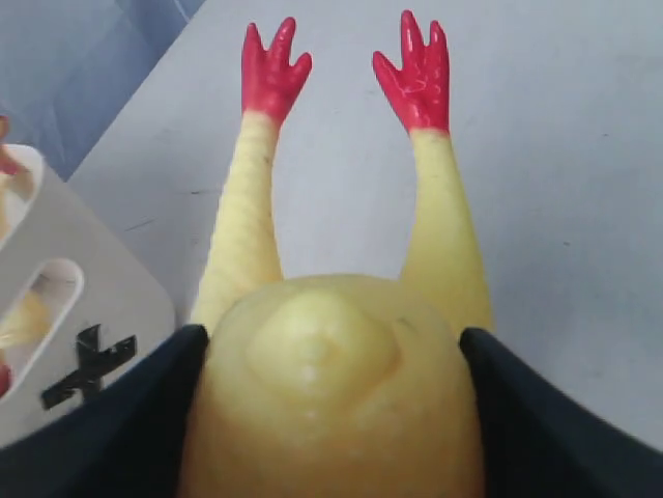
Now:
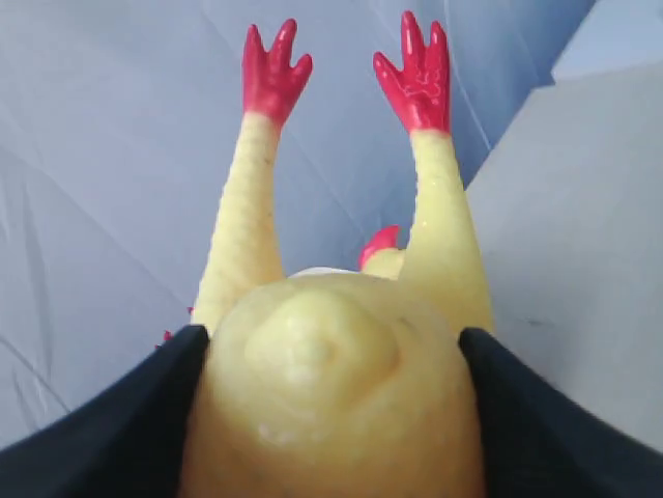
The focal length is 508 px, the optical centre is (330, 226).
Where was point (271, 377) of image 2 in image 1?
moved
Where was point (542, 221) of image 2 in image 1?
[221, 94]
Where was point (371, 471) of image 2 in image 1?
moved
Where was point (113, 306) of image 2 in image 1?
out of view
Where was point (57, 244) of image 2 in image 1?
out of view
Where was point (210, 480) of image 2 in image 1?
on the gripper
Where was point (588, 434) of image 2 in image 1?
on the gripper
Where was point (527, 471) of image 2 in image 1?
on the gripper
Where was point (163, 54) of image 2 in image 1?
out of view
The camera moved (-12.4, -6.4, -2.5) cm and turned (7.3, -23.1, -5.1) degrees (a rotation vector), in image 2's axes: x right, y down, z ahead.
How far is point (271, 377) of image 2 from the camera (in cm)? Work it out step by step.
Same point in image 1: it moved, so can't triangulate
Depth by eye ≈ 9.0 cm
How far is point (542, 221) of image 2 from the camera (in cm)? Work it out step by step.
Same point in image 1: (221, 94)
Lens distortion: small
Corrected for the turn = (221, 94) rotated by (-7.3, 23.1, 5.1) degrees = (438, 162)
Shift in x = 438 - 542 = -104 px
Pixels from centre = 438 - 330 = 108 px
Depth = (focal length · move right - pixels from centre · move ahead) / shift = (508 · (-12.4) - 108 · (-2.5)) / (-104) = (-6299.2 - (-270)) / (-104) = -6029.2 / (-104) = 58.0 cm
